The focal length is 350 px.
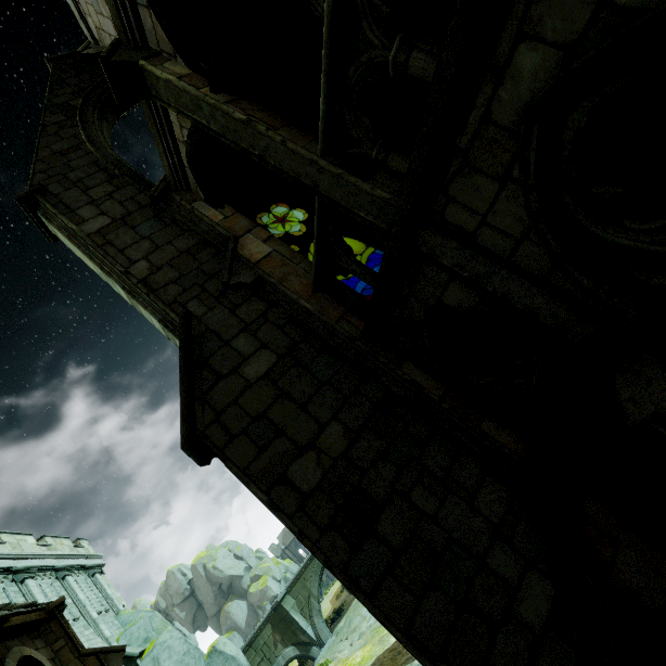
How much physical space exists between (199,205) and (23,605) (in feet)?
33.4

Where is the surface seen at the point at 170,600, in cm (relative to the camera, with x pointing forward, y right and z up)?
(5619, -2625, -4298)

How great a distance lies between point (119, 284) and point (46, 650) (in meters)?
8.19

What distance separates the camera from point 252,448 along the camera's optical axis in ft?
15.8

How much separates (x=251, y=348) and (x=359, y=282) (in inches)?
1525

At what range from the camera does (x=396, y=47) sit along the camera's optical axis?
9.38 feet

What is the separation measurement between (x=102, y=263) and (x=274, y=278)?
3.35 metres

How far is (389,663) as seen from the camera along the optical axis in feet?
48.2

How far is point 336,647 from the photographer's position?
2396 centimetres

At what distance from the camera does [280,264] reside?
6488mm

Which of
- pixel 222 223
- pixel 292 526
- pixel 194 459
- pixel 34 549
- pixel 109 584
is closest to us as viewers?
pixel 292 526

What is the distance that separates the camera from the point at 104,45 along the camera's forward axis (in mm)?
10964

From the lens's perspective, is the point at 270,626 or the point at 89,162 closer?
the point at 89,162

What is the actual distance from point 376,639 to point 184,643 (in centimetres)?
979

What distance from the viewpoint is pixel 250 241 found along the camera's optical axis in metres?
6.74

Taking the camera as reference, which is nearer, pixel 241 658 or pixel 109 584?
pixel 241 658

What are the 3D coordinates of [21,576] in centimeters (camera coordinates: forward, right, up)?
(1521, -1373, -1067)

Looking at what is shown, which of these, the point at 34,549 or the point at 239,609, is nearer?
the point at 34,549

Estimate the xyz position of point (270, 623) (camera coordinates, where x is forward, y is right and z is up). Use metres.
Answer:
(27.10, -4.88, -22.39)

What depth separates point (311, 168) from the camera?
421 centimetres

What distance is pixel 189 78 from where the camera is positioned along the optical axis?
16.0 feet

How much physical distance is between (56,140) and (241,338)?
7507mm

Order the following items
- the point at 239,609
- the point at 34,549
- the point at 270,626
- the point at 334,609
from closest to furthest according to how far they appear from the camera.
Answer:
the point at 34,549 → the point at 270,626 → the point at 334,609 → the point at 239,609
